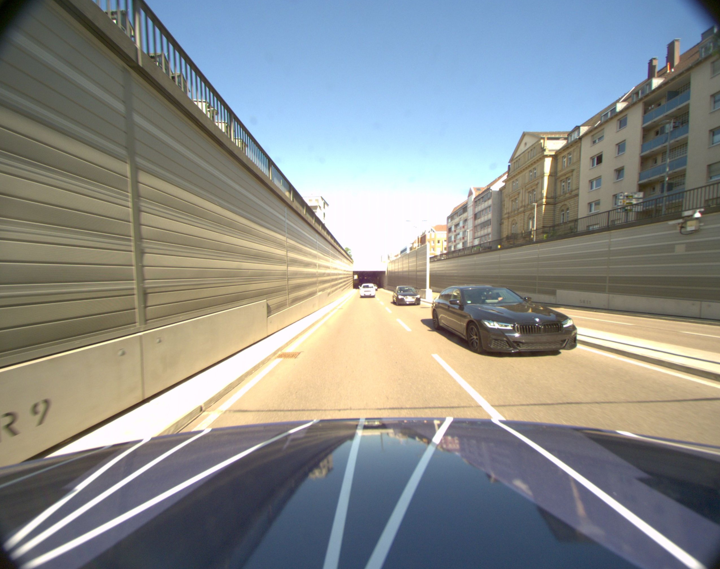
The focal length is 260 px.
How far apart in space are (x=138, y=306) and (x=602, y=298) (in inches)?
817

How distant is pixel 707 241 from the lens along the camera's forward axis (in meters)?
10.4

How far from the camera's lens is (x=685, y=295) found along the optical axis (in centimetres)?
1110

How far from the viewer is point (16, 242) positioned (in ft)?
6.86

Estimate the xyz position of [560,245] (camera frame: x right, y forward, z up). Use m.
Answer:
(14.44, 18.33, 2.81)

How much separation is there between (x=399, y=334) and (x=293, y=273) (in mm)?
4631

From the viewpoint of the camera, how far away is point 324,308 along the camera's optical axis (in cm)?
1684

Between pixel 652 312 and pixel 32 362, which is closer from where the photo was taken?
pixel 32 362

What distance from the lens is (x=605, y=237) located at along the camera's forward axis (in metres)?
14.9

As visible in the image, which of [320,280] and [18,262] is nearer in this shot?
[18,262]

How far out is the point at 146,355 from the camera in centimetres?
321

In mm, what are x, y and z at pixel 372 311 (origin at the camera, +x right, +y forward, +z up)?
(773, 15502, -1660)

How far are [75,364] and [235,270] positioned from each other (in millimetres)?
3232

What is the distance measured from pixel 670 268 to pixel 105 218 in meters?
19.2

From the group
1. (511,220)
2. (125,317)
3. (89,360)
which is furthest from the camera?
(511,220)

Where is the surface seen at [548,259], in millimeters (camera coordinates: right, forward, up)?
(14487, 19618, 1886)

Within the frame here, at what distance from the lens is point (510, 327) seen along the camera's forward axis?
19.4 feet

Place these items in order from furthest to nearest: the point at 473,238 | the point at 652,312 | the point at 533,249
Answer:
the point at 473,238 > the point at 533,249 > the point at 652,312

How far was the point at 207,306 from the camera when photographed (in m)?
4.51

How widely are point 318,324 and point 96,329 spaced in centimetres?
891

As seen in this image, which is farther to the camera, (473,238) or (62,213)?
(473,238)

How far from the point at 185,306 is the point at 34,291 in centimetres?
183

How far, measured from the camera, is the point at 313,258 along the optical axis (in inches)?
542
